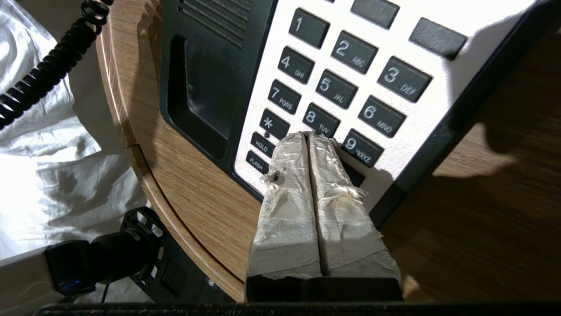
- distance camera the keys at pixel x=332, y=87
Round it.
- 11cm
